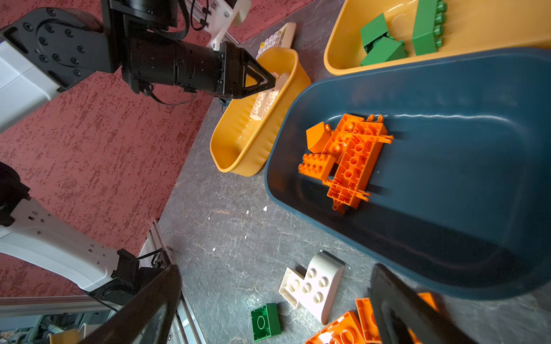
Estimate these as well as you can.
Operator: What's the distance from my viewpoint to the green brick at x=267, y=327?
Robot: About 249 millimetres.
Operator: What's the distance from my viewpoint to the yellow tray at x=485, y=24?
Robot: About 201 millimetres.
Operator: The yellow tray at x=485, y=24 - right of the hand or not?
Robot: Yes.
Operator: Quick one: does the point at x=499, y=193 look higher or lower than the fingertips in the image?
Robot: Higher.
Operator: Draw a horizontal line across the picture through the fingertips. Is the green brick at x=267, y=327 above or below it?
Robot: Below.
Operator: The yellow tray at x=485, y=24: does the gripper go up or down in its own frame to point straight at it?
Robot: Up.
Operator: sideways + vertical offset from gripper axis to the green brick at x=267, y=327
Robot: Left: 8 millimetres; down: 195 millimetres.
